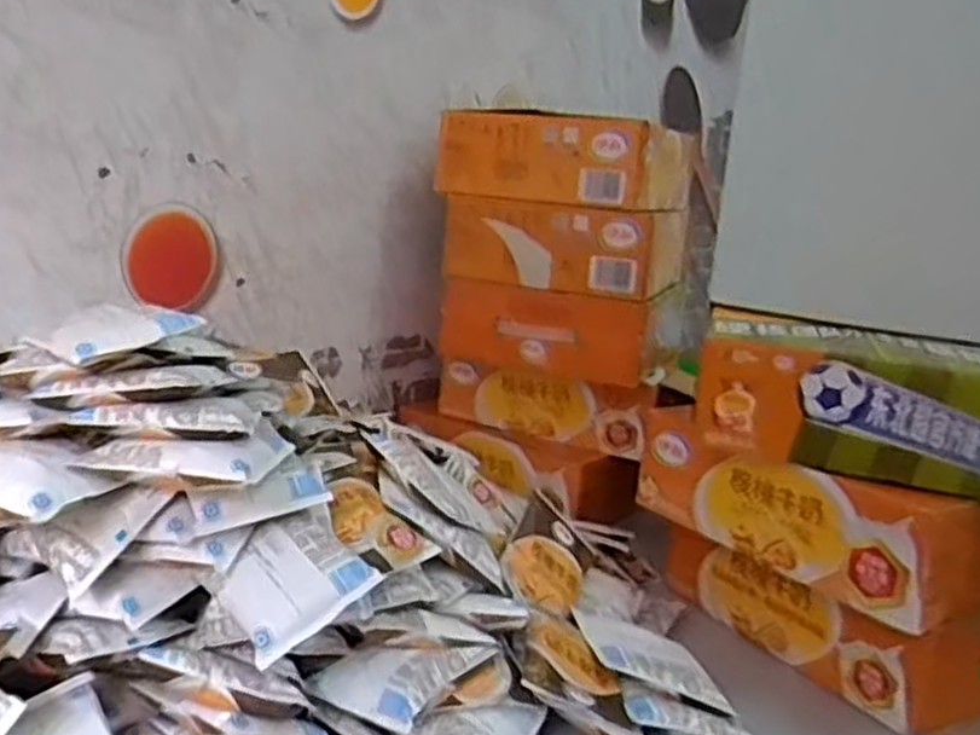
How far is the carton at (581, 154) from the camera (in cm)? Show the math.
Edge pixels: (437, 148), (694, 171)
Actual size ≈ 36.6 cm
Size in the image = √((694 - 437)² + (171 - 148)²) = 258 px
Focal length ≈ 890 px
Distance = focal length × actual size / size in the image = 890 × 36.6 / 258 = 126.3 cm
